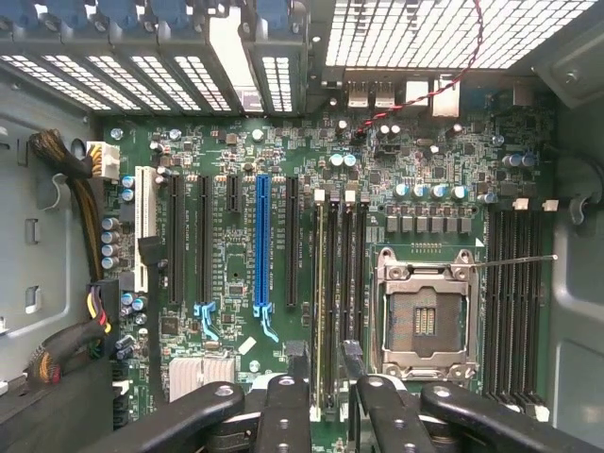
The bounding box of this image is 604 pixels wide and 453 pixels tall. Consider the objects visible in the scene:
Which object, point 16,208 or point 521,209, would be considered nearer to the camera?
point 16,208

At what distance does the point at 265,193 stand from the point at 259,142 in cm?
3.9

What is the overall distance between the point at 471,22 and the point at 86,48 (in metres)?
0.18

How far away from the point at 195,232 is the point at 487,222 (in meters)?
0.21

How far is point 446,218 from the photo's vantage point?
0.26 m

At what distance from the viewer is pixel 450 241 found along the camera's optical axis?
264 mm

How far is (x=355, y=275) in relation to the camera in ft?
0.86

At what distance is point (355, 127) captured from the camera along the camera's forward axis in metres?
0.26

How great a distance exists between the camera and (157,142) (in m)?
0.25

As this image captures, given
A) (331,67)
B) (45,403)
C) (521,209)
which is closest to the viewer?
(45,403)

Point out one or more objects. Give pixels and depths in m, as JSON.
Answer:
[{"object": "motherboard", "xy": [236, 247], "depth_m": 0.265}]

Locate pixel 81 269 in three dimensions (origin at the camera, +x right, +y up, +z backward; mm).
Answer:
(-150, -26, -253)

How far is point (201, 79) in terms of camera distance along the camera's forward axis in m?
0.20

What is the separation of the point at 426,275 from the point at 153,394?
214 mm

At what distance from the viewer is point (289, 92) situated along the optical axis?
0.21 m

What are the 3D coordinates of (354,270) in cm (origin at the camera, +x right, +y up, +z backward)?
(3.8, -2.8, -26.3)

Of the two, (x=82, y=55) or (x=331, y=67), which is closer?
(x=82, y=55)

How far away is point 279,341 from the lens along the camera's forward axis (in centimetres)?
26.7
